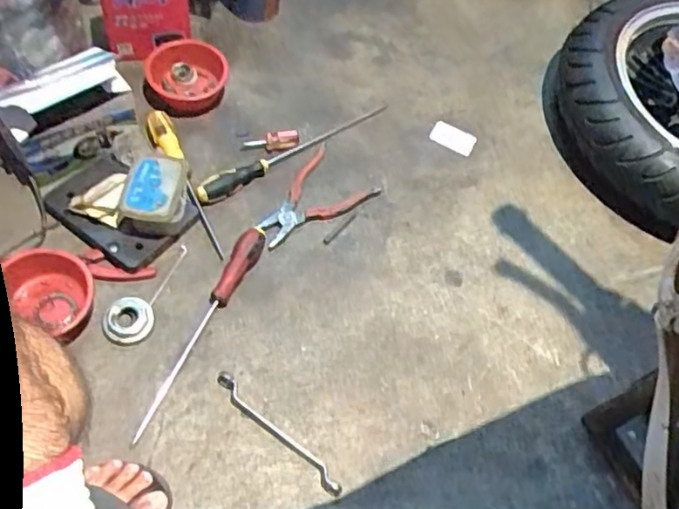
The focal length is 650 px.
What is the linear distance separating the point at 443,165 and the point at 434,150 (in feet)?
0.136

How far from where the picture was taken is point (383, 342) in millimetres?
864

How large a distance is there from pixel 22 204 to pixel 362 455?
575mm

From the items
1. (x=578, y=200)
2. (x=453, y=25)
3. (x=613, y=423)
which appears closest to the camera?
(x=613, y=423)

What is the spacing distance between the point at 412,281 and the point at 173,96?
0.461m

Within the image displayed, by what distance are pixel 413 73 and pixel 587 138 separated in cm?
30.4

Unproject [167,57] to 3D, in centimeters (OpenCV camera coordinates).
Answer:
(-26.3, -30.2, 99.6)

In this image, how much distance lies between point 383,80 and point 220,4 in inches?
11.90

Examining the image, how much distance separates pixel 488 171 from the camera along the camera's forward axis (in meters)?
1.012

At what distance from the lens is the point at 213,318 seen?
84.1 cm

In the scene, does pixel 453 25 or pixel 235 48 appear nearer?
pixel 235 48

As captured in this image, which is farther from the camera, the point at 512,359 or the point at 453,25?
the point at 453,25

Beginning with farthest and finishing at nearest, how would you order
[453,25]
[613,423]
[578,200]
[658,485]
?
[453,25] > [578,200] > [613,423] > [658,485]

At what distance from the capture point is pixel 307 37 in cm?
110.7

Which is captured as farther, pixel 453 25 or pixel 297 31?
pixel 453 25

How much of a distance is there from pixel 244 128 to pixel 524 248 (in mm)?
456

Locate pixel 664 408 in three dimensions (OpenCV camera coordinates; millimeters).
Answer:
(227, 107, 454)

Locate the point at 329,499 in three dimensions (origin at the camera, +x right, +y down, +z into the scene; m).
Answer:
(-0.012, 0.282, 0.749)

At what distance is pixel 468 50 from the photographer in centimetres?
105.5

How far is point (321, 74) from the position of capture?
1.064 meters

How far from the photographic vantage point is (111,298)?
830 mm

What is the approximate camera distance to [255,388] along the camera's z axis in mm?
800

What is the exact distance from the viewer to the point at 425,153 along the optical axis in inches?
39.74
